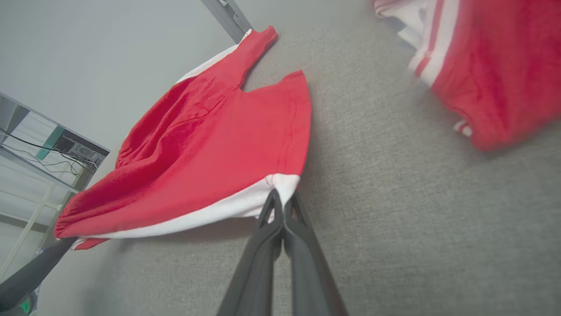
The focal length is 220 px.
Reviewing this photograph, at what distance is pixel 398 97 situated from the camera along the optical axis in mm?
148

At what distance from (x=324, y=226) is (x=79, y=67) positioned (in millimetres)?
1036

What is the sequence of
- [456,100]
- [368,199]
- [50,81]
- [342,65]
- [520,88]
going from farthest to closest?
[50,81] → [342,65] → [368,199] → [456,100] → [520,88]

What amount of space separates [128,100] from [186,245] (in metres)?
0.878

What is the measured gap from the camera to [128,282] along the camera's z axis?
0.789 feet

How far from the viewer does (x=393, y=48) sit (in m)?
0.173

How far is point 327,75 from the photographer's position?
0.209 meters

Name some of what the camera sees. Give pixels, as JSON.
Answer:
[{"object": "garment", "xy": [210, 145]}]

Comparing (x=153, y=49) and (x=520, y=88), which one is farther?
(x=153, y=49)

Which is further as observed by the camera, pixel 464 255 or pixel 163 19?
pixel 163 19

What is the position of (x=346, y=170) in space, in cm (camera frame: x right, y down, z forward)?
(4.3, -0.2, 14.5)

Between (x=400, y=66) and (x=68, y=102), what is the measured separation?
1.200m

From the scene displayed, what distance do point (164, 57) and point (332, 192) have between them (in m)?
0.798

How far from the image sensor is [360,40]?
206 mm

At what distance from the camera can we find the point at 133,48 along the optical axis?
26.74 inches

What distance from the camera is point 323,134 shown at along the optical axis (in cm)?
17.2

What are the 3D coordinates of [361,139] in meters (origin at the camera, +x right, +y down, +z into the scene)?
(0.056, -0.024, 0.150)

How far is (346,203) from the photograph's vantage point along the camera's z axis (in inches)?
5.29
